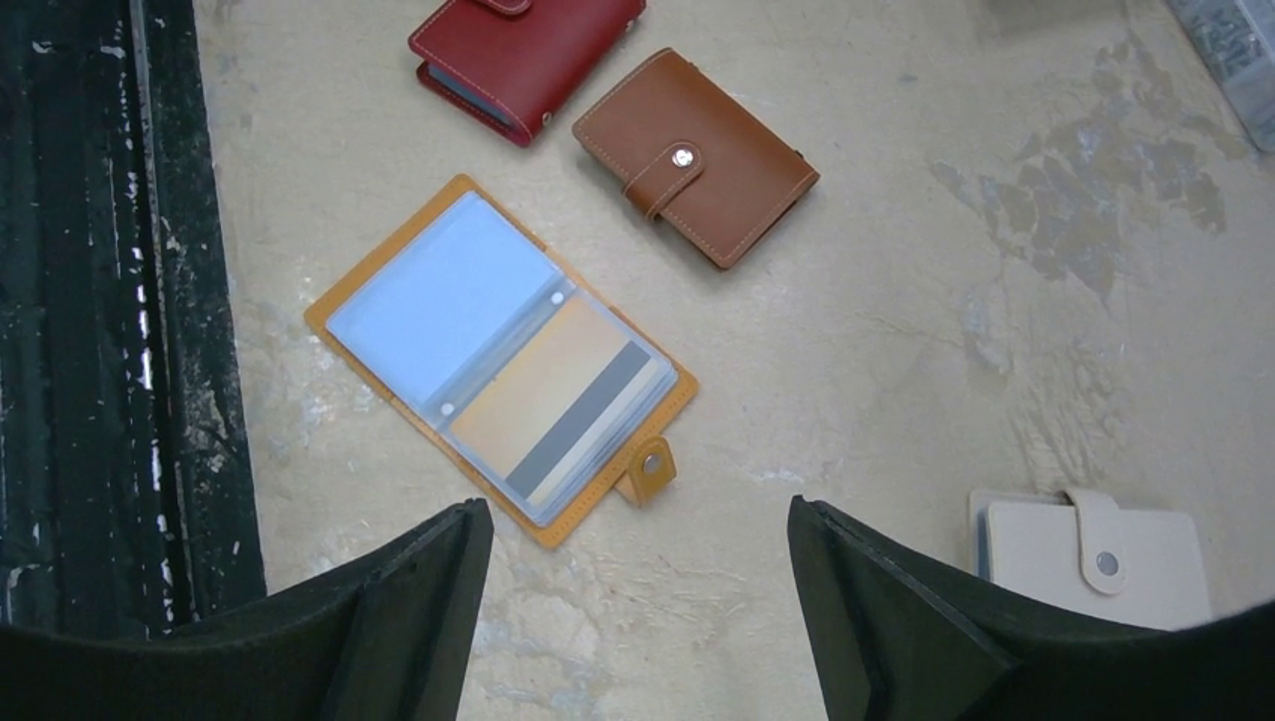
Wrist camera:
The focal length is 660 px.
the brown snap wallet @ (710, 171) width, estimated: 10.5 centimeters
true distance the dark red wallet @ (511, 51) to the brown snap wallet @ (710, 171): 11.6 centimeters
